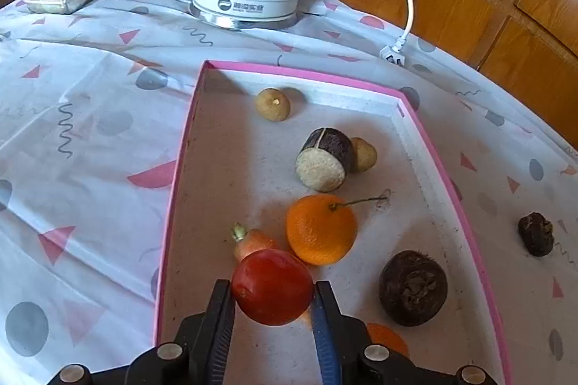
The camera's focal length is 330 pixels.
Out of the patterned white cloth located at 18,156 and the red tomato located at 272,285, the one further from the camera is the patterned white cloth.
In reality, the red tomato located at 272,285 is 2.7 cm wide.
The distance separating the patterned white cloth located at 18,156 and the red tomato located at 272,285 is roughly 22.4 cm.
